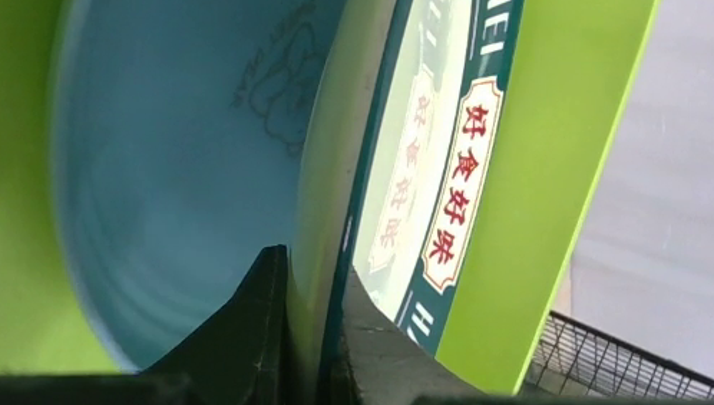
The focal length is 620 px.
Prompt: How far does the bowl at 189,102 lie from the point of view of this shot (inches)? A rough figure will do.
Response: 6 inches

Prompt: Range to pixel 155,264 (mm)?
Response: 172 millimeters

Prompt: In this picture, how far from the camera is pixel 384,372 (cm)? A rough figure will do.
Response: 8 centimeters

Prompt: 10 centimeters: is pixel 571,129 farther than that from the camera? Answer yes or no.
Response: Yes

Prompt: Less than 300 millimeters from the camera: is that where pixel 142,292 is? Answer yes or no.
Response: Yes

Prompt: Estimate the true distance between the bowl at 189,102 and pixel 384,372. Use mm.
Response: 108 millimeters

